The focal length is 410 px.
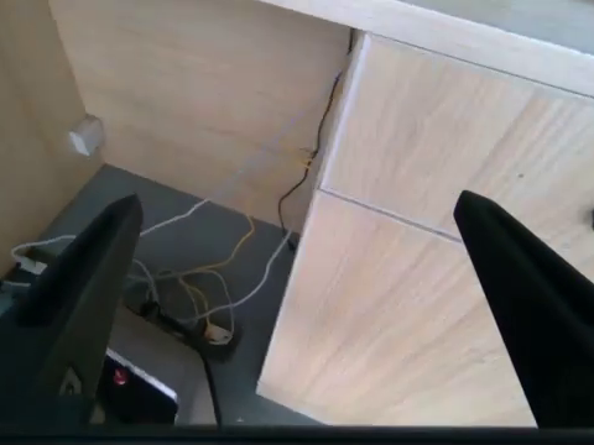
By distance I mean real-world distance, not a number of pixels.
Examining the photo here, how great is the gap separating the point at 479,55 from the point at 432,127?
0.174 feet

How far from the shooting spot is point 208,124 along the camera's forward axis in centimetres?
92.6

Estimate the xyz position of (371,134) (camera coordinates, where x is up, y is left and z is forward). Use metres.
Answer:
(0.057, -0.048, 0.265)

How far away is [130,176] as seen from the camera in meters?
1.220

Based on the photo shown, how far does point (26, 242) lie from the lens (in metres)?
1.081

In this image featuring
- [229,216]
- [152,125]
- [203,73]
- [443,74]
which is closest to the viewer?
[443,74]

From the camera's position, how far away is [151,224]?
115.7cm

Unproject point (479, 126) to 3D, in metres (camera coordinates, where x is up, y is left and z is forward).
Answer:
(0.055, -0.104, 0.238)

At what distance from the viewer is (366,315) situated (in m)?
0.521

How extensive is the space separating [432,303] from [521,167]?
0.752 feet

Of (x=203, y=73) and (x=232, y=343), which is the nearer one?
(x=203, y=73)

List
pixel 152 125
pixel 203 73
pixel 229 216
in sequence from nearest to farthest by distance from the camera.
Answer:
1. pixel 203 73
2. pixel 152 125
3. pixel 229 216

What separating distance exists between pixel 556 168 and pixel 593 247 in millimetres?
91

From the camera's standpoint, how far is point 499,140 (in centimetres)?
24.2

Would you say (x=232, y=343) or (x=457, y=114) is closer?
(x=457, y=114)

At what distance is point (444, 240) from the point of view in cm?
34.4

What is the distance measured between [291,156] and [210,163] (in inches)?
9.76

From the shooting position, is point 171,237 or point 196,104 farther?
point 171,237

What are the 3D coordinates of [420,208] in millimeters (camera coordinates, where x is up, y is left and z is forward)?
(11, -94, 316)

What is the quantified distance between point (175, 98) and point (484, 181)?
77.7 cm

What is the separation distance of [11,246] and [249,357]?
0.705 metres

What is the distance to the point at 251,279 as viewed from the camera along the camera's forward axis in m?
1.110

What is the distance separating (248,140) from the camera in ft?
3.047
